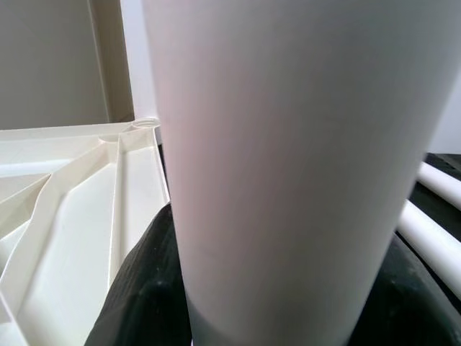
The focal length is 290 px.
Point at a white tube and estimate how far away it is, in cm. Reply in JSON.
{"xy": [442, 184], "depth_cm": 37.2}
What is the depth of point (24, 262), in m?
0.225
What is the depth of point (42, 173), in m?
0.358
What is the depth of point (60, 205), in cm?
30.4
